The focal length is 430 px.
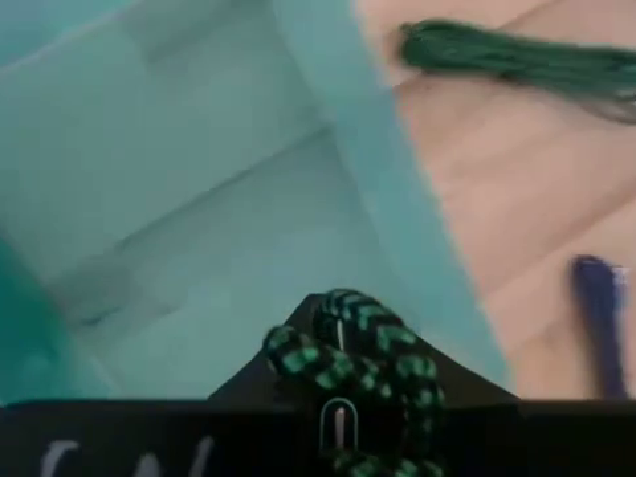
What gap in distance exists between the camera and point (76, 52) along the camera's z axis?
192mm

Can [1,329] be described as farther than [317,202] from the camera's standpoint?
No

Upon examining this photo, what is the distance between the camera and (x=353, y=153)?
0.762 ft

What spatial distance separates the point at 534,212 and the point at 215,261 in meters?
0.192

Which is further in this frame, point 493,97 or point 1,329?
point 493,97

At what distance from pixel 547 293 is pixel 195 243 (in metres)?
0.222

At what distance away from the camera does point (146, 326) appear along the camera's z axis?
22.4 cm

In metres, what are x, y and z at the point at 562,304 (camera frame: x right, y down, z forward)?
(0.159, 0.043, 0.285)

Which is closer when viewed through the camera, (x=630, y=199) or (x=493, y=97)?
(x=493, y=97)

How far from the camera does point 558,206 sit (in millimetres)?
269

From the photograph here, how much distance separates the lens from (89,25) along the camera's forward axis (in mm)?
191

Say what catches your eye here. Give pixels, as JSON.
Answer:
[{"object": "green-black cable", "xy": [359, 357]}]

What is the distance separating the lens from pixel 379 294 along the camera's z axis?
25.3 centimetres

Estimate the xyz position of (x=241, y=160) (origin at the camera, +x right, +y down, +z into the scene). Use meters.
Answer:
(-0.039, -0.040, 0.219)

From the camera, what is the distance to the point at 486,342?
0.278 metres

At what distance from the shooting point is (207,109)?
0.690ft

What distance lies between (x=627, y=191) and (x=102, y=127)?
0.310m

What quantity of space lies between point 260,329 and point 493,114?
0.587 feet
